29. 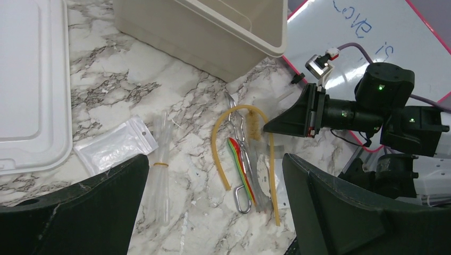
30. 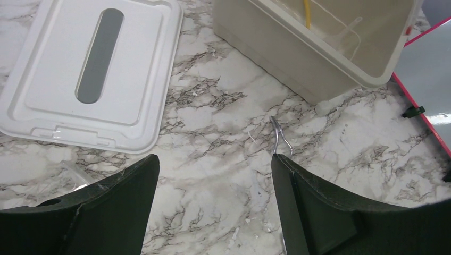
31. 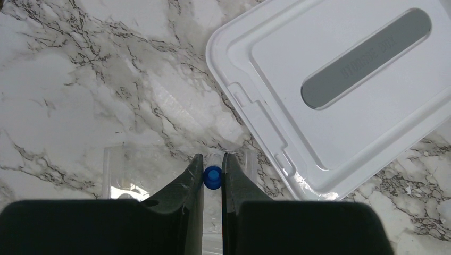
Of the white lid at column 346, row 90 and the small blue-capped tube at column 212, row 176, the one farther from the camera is the white lid.
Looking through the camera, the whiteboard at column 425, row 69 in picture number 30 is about 45.6 cm away.
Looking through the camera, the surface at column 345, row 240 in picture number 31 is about 3.1 cm away.
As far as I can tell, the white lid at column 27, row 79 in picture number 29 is 29.6 cm from the camera.
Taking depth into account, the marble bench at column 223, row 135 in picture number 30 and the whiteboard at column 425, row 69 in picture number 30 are 43.0 cm apart.
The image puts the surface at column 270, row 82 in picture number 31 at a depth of 23.1 cm.
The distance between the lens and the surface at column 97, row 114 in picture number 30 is 33.4 cm.
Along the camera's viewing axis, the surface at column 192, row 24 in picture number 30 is 42.4 cm out.
